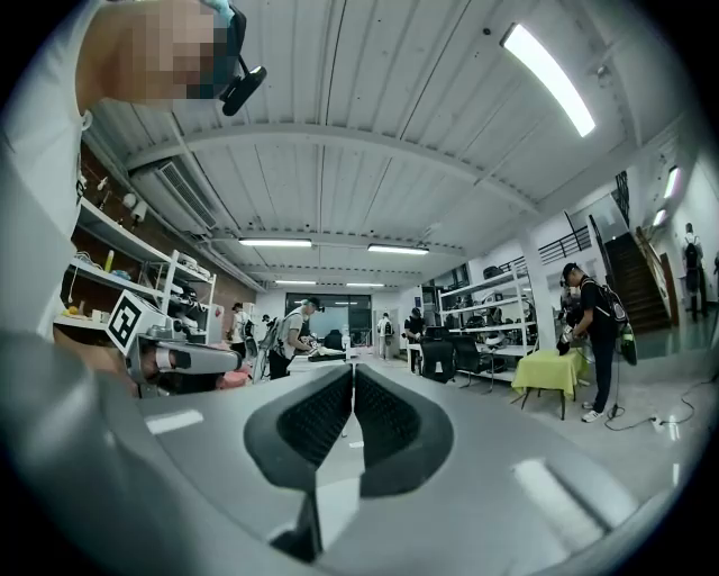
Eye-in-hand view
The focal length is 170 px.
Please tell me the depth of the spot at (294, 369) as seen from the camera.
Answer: approx. 1.54 m
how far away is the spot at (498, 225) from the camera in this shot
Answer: approx. 2.72 m
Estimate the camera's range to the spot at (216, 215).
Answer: approx. 2.29 m
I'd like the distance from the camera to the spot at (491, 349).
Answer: approx. 2.36 m
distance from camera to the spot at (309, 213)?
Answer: approx. 2.54 m
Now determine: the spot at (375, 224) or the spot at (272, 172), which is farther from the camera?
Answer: the spot at (375, 224)
